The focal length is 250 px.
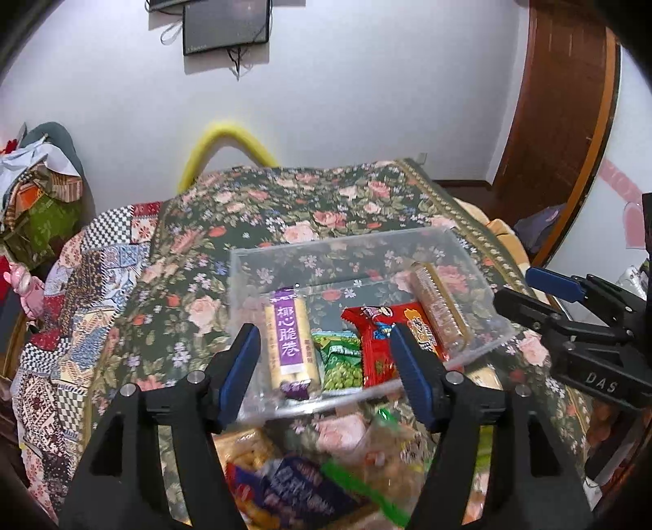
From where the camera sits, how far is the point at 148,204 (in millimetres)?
627

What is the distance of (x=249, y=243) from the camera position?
351 millimetres

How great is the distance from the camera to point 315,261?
0.890 feet

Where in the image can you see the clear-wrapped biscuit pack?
(438, 306)

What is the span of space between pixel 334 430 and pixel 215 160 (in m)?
1.335

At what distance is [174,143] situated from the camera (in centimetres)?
100.2

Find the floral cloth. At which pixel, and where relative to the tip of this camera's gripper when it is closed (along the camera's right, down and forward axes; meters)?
(326, 195), offset (-0.001, -0.179, 0.392)

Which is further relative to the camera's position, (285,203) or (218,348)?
(285,203)

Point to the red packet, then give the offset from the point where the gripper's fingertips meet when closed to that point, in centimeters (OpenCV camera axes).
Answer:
(376, 342), offset (4.5, 3.7, 8.6)

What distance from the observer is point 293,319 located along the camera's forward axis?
244 mm

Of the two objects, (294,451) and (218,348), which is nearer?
(294,451)

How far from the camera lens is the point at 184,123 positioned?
37.66 inches

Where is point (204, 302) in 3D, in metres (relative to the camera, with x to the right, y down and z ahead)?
(-0.149, 0.047, 0.276)

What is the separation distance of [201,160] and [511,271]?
53.52 inches

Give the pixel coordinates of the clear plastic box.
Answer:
(468, 261)

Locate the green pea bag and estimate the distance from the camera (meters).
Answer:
(340, 359), 0.218 meters

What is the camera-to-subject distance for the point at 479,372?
0.633ft

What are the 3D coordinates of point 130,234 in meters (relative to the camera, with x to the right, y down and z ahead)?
(-0.608, -0.090, 0.598)

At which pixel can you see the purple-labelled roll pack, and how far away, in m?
(287, 338), 0.230 m

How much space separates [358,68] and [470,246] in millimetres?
1192

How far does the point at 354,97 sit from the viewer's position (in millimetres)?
1145

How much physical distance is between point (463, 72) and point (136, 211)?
1.933 metres

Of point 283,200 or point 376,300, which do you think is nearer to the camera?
point 376,300
